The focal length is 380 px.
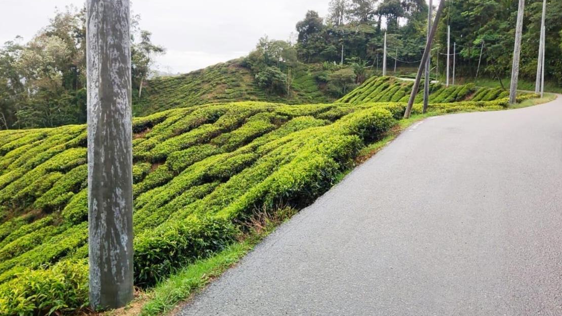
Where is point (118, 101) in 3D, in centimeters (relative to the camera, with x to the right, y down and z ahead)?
(-132, -46, 298)

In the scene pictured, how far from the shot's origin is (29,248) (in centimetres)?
1095

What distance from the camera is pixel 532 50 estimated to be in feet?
105

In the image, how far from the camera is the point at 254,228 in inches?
199

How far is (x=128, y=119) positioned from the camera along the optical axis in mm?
3054

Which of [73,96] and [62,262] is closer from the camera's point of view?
[62,262]

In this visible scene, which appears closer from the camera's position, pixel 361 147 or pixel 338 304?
pixel 338 304

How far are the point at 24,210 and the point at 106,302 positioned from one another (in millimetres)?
12857

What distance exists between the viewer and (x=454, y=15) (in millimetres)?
41676

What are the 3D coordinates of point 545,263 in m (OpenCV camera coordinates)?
(2.68, 1.07, 3.93)

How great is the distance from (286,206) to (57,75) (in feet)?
130

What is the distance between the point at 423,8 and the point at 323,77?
28.1 m

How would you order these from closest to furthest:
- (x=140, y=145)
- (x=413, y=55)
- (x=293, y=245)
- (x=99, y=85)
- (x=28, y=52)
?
(x=99, y=85) → (x=293, y=245) → (x=140, y=145) → (x=28, y=52) → (x=413, y=55)

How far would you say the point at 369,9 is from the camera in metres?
66.2

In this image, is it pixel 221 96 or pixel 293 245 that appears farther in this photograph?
pixel 221 96

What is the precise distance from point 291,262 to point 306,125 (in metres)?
9.42

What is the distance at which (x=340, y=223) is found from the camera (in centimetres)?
500

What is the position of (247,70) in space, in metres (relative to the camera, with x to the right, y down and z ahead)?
(-4.39, -11.60, 49.27)

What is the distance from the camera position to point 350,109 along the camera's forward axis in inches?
568

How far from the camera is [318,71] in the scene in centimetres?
5264

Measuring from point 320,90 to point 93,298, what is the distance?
157ft

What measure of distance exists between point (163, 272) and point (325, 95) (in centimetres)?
4583

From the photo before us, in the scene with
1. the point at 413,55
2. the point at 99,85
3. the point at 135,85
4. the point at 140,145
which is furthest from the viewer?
the point at 413,55
